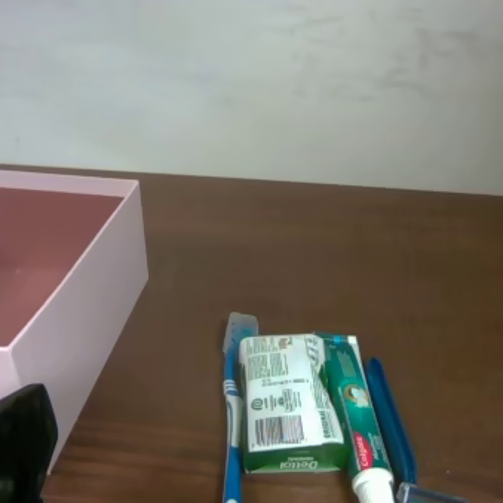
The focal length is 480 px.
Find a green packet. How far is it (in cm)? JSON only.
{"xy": [293, 435], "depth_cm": 25.4}
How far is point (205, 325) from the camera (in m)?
0.37
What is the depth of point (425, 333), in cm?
38.0
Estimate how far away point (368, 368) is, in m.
0.33
